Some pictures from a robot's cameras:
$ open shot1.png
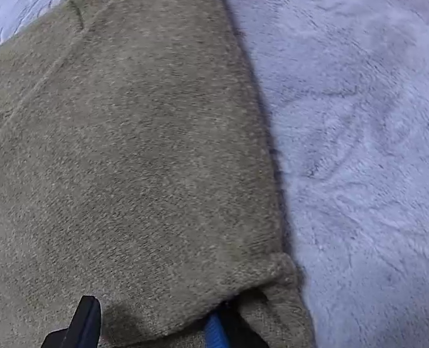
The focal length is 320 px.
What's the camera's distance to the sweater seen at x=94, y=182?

12.7 cm

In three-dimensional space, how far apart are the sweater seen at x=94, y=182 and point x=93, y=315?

5.5 cm

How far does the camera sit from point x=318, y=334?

9.6 cm

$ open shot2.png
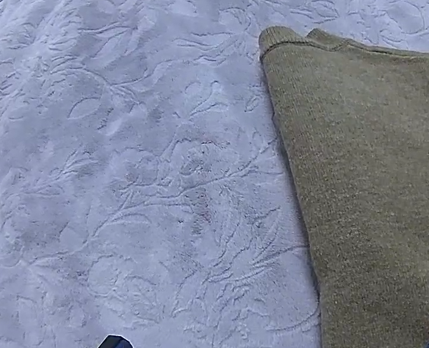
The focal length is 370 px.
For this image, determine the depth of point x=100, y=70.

32.8 cm

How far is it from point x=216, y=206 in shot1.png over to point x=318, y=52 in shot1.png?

7.2 cm

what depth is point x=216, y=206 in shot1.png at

10.5 cm

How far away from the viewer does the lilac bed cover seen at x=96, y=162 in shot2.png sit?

28.7 cm

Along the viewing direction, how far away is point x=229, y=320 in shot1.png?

9.5 cm

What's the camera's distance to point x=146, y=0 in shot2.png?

36.4 cm

